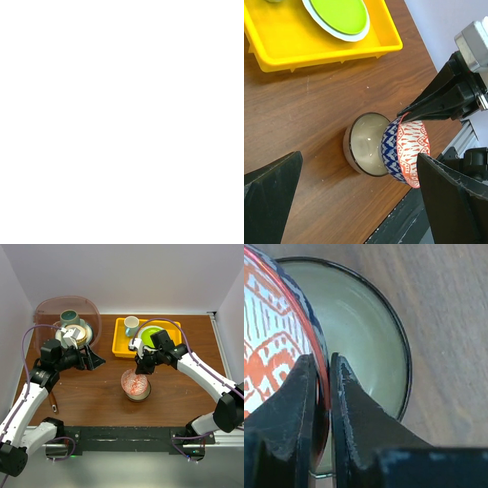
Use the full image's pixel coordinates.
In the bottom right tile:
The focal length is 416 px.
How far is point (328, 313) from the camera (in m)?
0.246
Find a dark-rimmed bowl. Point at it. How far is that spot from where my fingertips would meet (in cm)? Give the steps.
Where the fingertips would meet: at (324, 364), depth ≈ 14.9 cm
Dark-rimmed bowl: at (364, 324), depth ≈ 24.1 cm
Ahead = object depth − fingertip depth = 24.1 − 14.9 = 9.2 cm
Right of the fingertips ≈ 2.2 cm
Down from the fingertips ≈ -1.2 cm
Total distance = √(ahead² + right² + down²) = √(9.2² + 2.2² + (-1.2)²) = 9.5 cm
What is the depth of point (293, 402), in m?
0.097
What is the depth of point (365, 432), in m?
0.079
